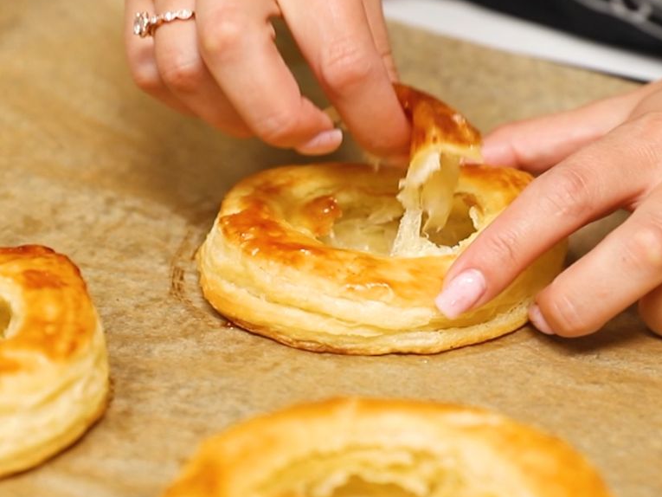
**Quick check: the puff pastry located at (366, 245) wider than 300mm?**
No.

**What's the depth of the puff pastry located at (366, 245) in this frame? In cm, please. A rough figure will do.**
53

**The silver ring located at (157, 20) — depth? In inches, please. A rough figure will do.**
19

